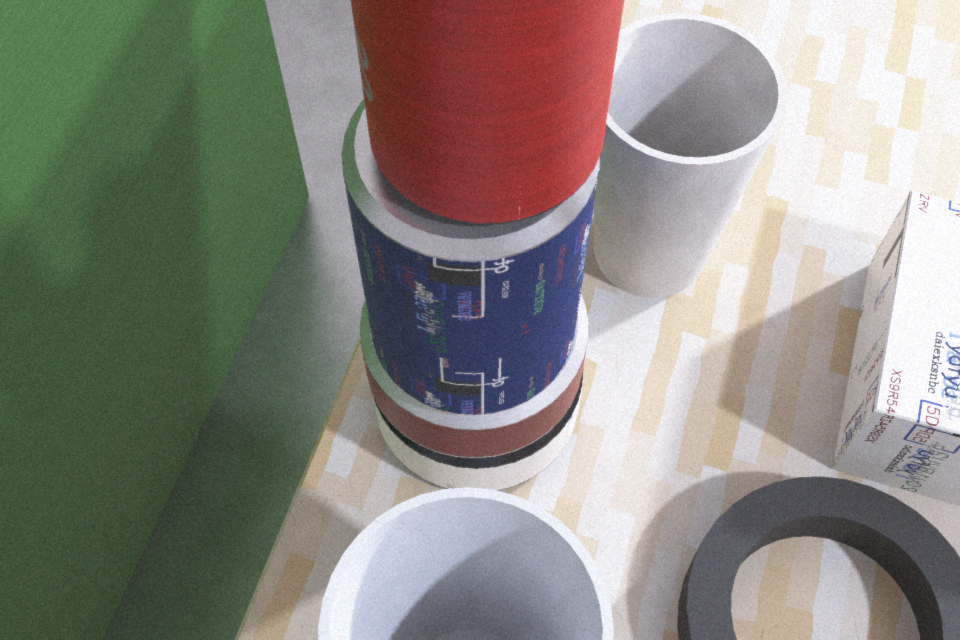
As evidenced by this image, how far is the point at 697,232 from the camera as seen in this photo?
1.498ft

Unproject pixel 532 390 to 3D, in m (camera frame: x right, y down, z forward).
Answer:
(0.018, 0.024, 0.398)

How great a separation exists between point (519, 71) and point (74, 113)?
0.679 metres

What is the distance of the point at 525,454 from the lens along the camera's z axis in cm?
44.0

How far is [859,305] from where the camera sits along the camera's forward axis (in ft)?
1.666

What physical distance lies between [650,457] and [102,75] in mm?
592

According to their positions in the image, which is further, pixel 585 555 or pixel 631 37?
pixel 631 37

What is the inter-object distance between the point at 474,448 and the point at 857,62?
30.2 centimetres

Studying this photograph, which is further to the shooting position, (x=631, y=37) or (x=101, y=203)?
(x=101, y=203)

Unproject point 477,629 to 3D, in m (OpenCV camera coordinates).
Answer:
(-0.001, 0.117, 0.434)

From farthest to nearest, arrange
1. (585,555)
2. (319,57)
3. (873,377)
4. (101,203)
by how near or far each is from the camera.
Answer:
(319,57) > (101,203) > (873,377) > (585,555)

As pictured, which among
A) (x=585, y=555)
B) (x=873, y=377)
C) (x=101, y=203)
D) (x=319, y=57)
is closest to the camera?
(x=585, y=555)

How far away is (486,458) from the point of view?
1.433ft

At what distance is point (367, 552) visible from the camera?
0.344 m

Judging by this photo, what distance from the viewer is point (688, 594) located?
0.421 metres

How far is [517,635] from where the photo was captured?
1.384 feet

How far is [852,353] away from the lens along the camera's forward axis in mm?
496

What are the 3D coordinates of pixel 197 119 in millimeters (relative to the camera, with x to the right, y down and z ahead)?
(-260, -185, 1060)

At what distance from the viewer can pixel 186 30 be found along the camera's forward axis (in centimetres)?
99.2

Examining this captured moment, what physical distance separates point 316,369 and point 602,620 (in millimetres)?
1010

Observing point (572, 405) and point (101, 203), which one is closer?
point (572, 405)

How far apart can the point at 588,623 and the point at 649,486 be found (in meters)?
0.130
